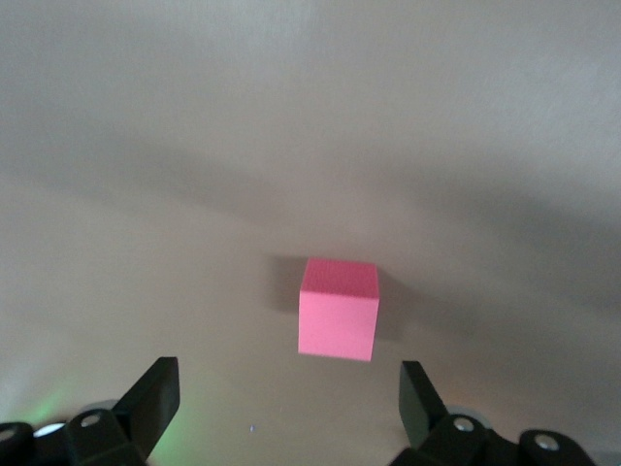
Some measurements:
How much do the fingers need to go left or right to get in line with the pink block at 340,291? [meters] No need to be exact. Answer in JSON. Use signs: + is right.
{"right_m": 0.03}

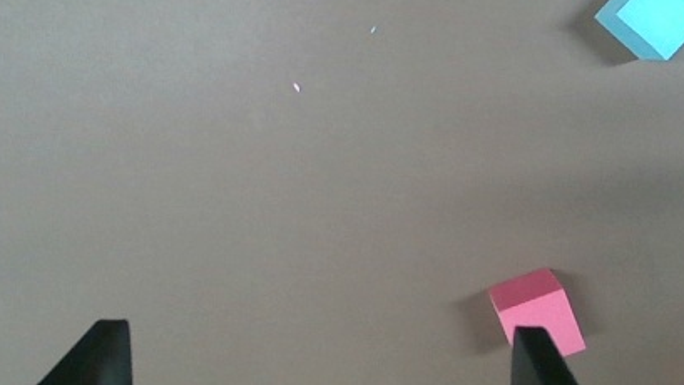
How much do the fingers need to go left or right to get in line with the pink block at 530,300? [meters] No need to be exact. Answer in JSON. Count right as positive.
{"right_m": 0.16}

